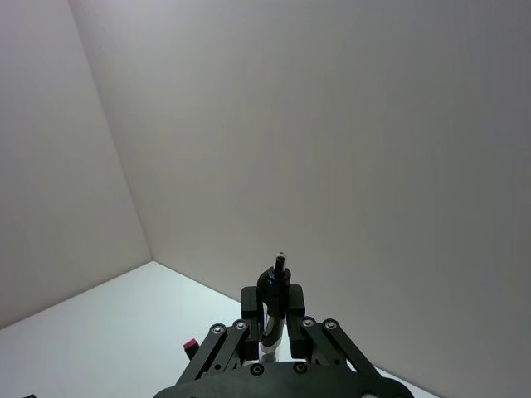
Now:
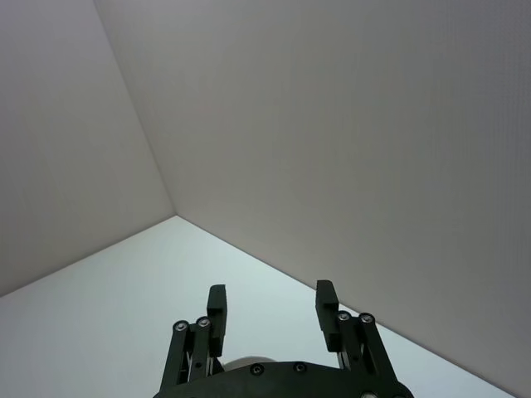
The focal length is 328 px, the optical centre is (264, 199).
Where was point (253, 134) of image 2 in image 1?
[233, 193]
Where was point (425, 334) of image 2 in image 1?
[366, 351]
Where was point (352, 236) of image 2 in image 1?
[309, 274]
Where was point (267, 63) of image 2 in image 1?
[246, 142]
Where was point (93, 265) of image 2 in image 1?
[75, 307]
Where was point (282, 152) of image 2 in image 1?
[255, 208]
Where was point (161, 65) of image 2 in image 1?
[156, 132]
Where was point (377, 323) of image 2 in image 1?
hidden
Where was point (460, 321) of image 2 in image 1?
[388, 336]
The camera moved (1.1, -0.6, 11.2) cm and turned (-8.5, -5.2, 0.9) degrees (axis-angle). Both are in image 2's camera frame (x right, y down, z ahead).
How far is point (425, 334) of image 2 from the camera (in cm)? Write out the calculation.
Same point in image 1: (366, 351)
Lens distortion: small
Without the rotation = (366, 351) rotated by (8.5, 5.2, -0.9) degrees = (395, 297)
Disparity in y = 297 - 334 = -37 px
Pixels from centre = 297 - 199 = 98 px
Depth = (focal length · move down - pixels from centre · move ahead) / disparity = (328 · (-0.6) - 98 · 11.2) / (-37) = (-196.8 - 1097.6) / (-37) = -1294.4 / (-37) = 35.0 cm
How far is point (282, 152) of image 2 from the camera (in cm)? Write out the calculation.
Same point in image 1: (255, 208)
Lens distortion: small
Without the rotation = (255, 208) rotated by (8.5, 5.2, -0.9) degrees = (285, 159)
Disparity in y = 159 - 152 = 7 px, too small to triangulate
Depth ≈ 41.4 cm
